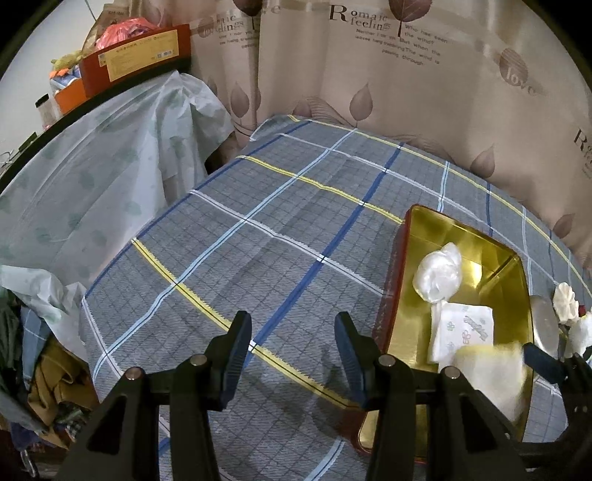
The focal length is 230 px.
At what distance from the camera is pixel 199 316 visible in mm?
192

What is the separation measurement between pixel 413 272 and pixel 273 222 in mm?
168

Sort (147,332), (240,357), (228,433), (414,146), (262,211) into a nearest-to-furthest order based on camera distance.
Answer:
(240,357) → (228,433) → (147,332) → (262,211) → (414,146)

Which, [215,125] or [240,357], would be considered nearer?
[240,357]

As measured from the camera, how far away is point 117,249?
555 mm

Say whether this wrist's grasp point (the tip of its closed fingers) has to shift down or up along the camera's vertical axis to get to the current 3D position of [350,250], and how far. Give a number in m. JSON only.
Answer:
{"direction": "up", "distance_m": 0.040}

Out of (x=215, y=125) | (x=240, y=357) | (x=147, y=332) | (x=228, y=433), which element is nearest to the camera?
(x=240, y=357)

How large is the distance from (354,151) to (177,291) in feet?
1.176

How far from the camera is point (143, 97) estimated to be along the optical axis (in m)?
0.421

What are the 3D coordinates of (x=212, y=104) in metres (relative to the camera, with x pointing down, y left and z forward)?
(-0.481, 0.255, 0.577)

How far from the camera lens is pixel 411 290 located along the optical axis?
20.8 centimetres

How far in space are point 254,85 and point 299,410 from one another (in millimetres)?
552

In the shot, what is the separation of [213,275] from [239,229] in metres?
0.065

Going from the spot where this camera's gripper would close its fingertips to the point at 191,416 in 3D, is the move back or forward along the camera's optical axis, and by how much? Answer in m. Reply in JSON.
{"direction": "back", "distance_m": 0.083}

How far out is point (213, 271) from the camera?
0.725 feet

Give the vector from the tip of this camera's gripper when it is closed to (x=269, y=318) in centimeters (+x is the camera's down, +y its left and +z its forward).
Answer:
(2.0, 2.0, 6.3)

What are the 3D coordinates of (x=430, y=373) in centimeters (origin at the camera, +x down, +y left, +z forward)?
(4.7, -5.5, 6.8)

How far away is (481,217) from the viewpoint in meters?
0.281

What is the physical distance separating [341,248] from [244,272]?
0.347 feet

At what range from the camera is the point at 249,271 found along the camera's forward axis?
0.727 ft

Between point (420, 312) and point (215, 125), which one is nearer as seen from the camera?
point (420, 312)

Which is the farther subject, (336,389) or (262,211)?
(262,211)

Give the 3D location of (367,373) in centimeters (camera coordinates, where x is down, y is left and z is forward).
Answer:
(4.2, -2.7, 7.0)

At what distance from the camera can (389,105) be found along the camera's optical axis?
35.9 cm

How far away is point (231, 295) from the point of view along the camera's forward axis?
8.11 inches

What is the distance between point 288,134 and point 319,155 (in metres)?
0.105

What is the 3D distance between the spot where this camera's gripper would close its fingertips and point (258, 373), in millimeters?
74
